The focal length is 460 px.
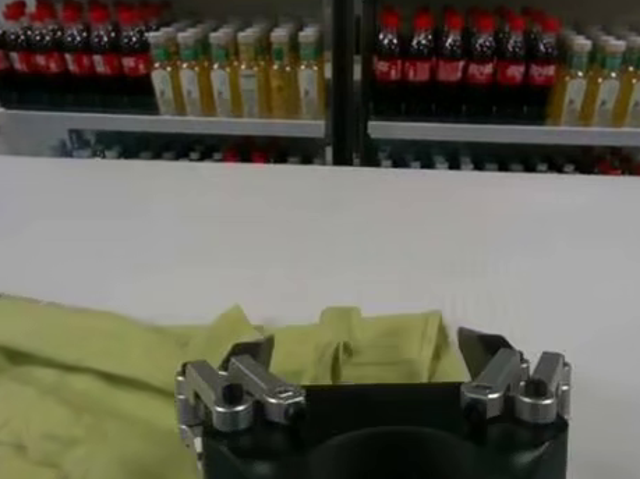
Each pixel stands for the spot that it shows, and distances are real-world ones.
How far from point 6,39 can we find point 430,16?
100.9 cm

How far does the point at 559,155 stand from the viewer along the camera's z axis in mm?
1251

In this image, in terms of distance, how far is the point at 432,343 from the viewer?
325mm

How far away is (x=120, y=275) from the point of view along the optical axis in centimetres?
42.8

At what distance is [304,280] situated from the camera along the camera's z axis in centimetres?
41.3

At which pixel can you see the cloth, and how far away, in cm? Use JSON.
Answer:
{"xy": [353, 344], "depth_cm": 33.0}

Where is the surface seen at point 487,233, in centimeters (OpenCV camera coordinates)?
(17.8, -0.7, 47.8)

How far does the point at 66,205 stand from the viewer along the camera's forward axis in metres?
0.558

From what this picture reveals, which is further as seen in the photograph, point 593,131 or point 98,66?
point 98,66

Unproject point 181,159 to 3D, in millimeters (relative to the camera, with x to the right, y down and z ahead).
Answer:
(-391, -229, 1361)

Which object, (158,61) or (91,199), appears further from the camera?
(158,61)

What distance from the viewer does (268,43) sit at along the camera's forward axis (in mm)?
1143

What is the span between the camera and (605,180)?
596 mm

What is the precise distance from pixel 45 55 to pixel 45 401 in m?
1.131

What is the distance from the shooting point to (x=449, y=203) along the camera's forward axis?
54.1 cm

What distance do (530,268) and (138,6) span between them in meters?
1.222

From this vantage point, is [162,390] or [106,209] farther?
[106,209]

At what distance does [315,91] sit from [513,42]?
462 mm
